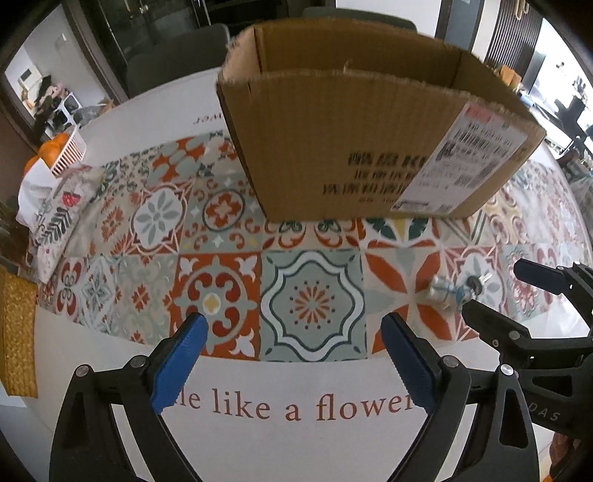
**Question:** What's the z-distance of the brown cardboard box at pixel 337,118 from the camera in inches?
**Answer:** 4.1 inches.

